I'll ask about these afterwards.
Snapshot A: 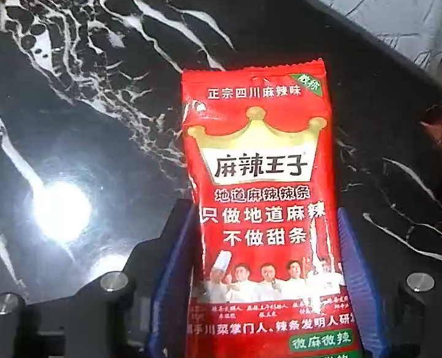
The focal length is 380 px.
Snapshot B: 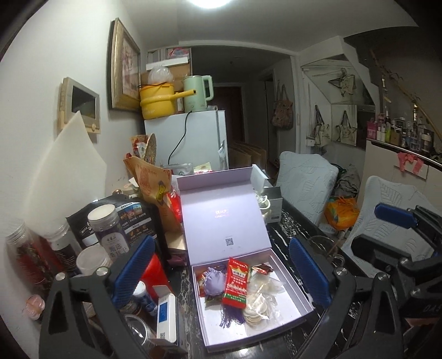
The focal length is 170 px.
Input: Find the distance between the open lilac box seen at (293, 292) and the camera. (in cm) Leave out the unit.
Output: 31.2
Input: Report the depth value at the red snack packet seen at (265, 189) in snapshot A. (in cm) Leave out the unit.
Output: 12.2
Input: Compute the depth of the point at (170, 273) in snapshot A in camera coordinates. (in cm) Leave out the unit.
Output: 9.1
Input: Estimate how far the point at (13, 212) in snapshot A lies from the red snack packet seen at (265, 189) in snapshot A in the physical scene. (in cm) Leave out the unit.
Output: 10.6
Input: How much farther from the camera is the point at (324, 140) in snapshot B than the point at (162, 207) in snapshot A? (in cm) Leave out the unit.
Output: 168.6
